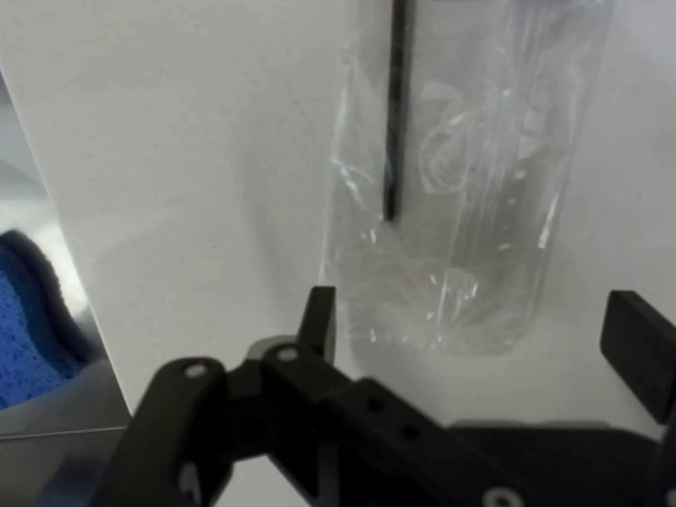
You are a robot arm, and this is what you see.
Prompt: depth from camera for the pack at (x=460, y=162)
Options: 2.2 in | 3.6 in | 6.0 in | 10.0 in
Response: 6.0 in

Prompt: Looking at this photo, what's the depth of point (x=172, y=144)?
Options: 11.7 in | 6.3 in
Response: 6.3 in

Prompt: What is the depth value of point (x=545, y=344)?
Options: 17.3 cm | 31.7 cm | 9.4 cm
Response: 17.3 cm

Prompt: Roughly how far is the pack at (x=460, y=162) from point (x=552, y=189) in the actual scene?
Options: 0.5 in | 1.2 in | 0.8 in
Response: 1.2 in

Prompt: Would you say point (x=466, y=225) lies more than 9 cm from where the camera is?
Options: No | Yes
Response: Yes

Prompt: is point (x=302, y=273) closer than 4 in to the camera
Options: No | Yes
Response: No

